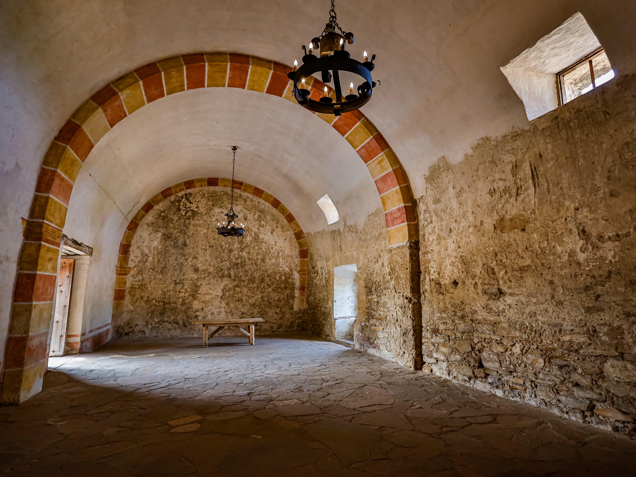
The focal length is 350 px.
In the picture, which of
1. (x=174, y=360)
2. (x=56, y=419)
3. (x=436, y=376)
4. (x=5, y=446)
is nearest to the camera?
(x=5, y=446)

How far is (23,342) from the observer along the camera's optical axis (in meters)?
3.50

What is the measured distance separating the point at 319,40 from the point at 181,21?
83.9 inches

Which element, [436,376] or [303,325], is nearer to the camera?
[436,376]

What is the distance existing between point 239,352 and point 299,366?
179 centimetres

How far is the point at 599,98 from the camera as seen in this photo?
2.89 metres

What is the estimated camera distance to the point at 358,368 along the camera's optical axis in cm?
513

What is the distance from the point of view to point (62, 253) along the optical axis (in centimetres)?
611

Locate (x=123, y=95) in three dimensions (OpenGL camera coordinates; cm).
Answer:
(-238, 175, -438)

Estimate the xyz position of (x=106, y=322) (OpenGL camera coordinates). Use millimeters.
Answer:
(-4799, -1909, -8131)

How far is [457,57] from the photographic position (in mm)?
3616

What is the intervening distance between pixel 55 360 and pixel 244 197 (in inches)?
233

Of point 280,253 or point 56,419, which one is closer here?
point 56,419

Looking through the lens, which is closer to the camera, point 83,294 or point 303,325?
point 83,294

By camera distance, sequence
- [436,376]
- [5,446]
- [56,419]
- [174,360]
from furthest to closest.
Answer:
[174,360] > [436,376] > [56,419] > [5,446]

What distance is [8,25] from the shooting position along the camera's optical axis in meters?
2.65

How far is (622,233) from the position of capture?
2756 millimetres

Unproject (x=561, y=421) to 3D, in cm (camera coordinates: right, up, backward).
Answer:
(210, -157, -300)

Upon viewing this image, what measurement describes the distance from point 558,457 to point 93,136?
5.51 metres

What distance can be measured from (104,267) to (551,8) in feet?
28.2

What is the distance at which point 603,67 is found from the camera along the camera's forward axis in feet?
10.1

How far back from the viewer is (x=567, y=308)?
3.12 metres

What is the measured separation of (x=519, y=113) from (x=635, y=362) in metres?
2.39
